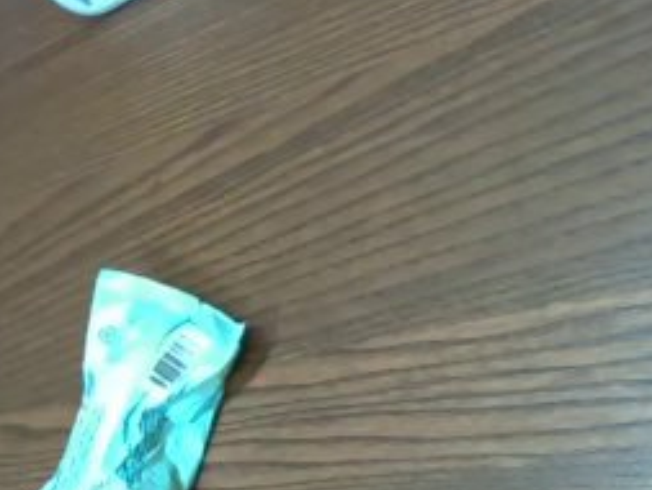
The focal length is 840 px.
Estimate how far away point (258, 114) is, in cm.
38.5
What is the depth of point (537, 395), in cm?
29.4
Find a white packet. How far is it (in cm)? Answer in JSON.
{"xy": [163, 341], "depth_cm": 35.3}
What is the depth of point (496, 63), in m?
0.327
